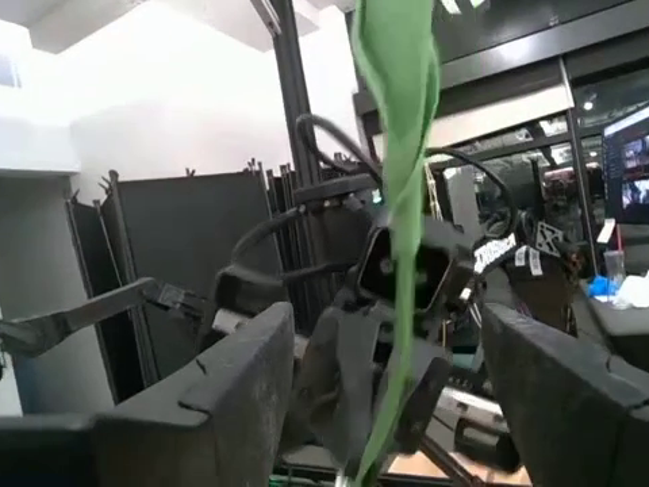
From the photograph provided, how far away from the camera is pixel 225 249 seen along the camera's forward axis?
258.4 centimetres

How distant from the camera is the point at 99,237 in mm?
2607

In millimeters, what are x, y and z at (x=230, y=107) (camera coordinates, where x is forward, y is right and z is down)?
(3219, -674, -985)

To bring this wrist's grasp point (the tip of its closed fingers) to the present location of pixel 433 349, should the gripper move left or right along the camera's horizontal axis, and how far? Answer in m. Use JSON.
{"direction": "right", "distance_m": 0.036}

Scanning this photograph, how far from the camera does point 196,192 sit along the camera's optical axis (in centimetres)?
251.1

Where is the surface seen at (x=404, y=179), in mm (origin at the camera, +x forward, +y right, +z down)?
(95, 18, -14)

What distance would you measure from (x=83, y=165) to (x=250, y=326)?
12.528ft

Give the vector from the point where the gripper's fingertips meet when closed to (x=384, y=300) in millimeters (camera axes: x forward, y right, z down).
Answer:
(134, 16, 13)

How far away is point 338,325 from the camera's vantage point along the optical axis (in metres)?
0.212

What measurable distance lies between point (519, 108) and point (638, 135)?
2388mm

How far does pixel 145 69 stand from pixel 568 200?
10.706 ft

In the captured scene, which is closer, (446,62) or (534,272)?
(534,272)

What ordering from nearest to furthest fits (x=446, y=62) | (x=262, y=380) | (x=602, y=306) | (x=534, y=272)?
(x=262, y=380), (x=534, y=272), (x=602, y=306), (x=446, y=62)

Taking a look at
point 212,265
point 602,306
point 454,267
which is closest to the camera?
point 454,267

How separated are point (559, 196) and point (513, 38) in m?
1.239

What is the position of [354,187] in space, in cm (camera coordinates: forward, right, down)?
(30.2, 2.2, -3.9)

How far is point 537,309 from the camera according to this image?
55.9cm

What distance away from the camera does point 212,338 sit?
24.1 cm

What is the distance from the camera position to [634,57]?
9.561 ft

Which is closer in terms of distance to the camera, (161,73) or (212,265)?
(212,265)

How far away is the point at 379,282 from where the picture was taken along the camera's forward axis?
0.243 metres

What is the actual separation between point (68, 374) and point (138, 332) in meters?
1.750

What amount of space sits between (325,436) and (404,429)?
48mm

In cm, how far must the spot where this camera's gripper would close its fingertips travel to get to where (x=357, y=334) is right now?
10.4

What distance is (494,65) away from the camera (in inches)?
124.35

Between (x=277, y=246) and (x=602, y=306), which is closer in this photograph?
(x=602, y=306)

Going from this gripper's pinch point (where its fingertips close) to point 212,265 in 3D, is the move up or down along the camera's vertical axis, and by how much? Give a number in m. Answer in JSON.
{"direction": "down", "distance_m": 0.108}
